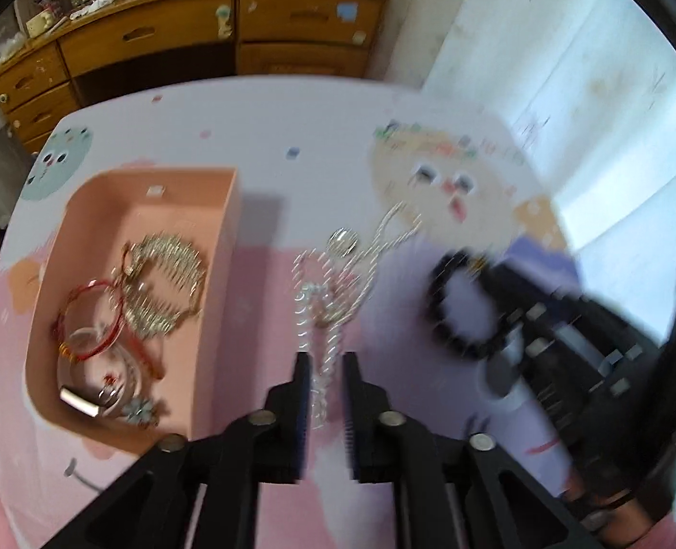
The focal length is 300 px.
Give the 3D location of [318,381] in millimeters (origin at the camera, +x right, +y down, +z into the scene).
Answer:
(-12, 68, 179)

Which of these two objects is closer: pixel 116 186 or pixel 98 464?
pixel 98 464

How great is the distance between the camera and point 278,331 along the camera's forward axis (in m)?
0.19

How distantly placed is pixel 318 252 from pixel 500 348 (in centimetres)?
16.2

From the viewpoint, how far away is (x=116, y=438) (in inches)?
4.47

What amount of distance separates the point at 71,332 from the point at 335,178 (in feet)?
0.80

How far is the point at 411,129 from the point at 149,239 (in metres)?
0.28

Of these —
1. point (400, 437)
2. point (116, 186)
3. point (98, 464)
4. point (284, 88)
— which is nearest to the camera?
point (400, 437)

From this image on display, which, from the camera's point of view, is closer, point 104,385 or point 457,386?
point 104,385

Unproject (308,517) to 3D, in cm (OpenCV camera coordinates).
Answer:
(-1.6, 15.6, 14.1)

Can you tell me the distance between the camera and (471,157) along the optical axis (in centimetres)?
29.9

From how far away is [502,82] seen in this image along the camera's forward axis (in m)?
0.35

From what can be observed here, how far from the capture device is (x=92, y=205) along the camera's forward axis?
16.2cm

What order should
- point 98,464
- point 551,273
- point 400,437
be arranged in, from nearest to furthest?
point 400,437
point 98,464
point 551,273

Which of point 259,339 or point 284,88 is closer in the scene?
point 259,339

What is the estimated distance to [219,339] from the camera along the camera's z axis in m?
0.18

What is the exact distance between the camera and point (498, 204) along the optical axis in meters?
0.28

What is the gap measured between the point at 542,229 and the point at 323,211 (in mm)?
258

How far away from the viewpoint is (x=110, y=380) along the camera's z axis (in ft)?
0.45

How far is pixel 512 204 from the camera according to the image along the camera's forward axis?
0.28 meters

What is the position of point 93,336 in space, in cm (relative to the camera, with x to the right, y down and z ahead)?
(-16.6, 4.0, 14.6)

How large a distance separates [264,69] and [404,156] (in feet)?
1.95

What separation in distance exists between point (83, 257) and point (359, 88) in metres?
0.34
